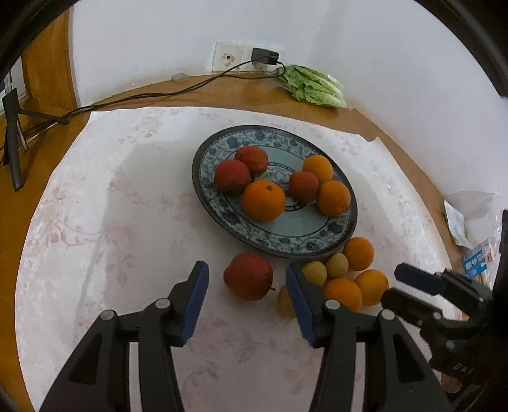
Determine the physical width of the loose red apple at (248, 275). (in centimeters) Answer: roughly 3.0 centimeters
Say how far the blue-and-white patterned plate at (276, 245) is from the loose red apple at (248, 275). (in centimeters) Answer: Close to 4.3 centimeters.
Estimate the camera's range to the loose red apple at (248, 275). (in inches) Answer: That's 4.6 inches.
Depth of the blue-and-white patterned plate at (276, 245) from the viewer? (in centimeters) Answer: Roughly 15.1 centimeters from the viewpoint.
